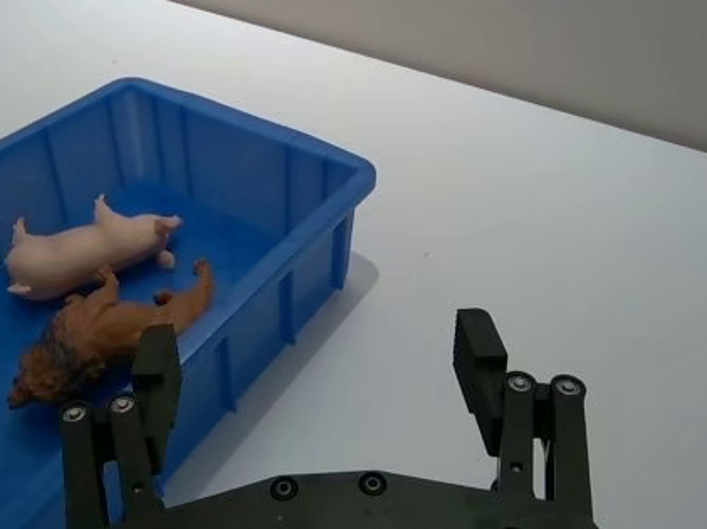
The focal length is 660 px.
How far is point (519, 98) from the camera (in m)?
0.558
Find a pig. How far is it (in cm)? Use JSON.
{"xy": [49, 266], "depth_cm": 32.8}
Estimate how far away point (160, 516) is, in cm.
10.9
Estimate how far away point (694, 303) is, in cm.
35.9
